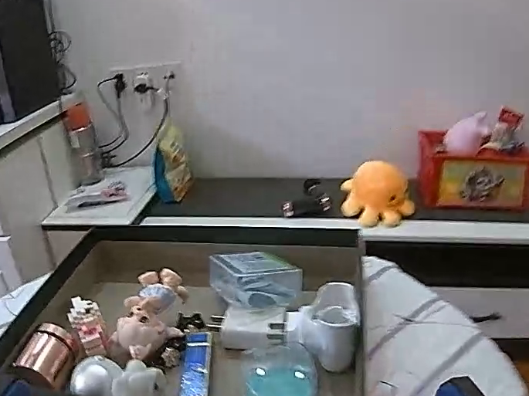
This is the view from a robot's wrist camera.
Would you mind estimating how wide the orange plush is?
about 16.1 centimeters
what depth is the orange plush at
about 118.5 centimeters
